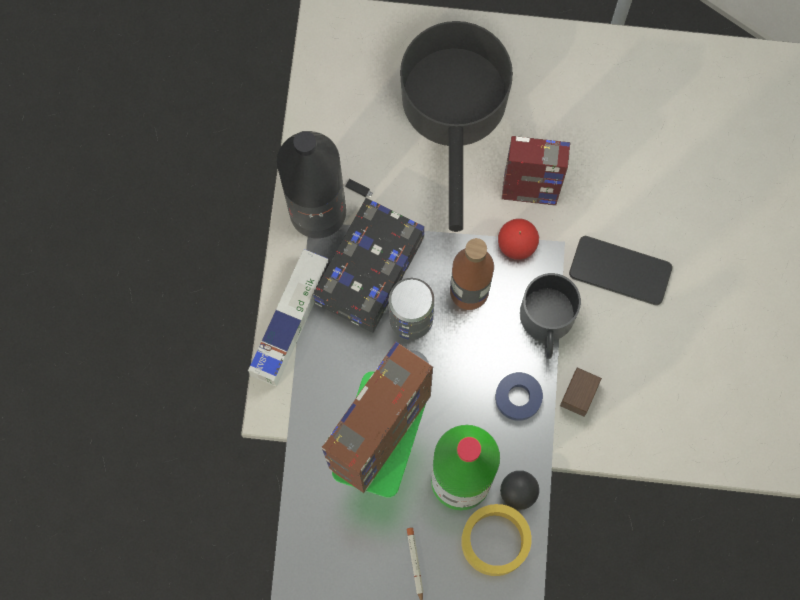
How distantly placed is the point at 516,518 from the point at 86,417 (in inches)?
51.94

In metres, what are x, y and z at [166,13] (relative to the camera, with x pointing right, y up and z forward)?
(-0.524, 0.643, 3.441)

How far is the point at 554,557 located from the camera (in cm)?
314.3

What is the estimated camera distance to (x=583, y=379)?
7.384 feet

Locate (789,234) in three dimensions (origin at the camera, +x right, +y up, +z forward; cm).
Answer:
(59.5, 10.0, 234.3)

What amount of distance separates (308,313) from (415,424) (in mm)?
353

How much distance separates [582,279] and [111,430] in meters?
1.291

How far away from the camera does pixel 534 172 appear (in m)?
2.219

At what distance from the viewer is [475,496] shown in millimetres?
2096

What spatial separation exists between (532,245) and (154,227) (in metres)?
1.264

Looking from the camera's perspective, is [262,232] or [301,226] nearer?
[301,226]

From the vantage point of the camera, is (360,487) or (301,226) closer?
(360,487)

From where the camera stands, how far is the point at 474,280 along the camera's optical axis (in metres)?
2.168

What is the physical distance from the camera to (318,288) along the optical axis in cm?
226.1

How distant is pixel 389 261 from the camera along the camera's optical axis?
227.0 centimetres

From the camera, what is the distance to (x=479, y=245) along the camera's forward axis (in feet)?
6.888

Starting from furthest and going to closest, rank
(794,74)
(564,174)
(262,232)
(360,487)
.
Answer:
(262,232) > (794,74) > (564,174) > (360,487)

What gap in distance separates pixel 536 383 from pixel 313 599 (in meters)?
0.453

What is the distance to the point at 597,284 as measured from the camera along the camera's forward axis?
231.6 centimetres

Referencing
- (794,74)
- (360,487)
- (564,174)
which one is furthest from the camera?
(794,74)

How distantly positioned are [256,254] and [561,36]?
1.093 meters

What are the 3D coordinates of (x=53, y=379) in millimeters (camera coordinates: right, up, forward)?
(-732, -168, 3238)

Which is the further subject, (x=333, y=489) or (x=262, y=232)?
(x=262, y=232)
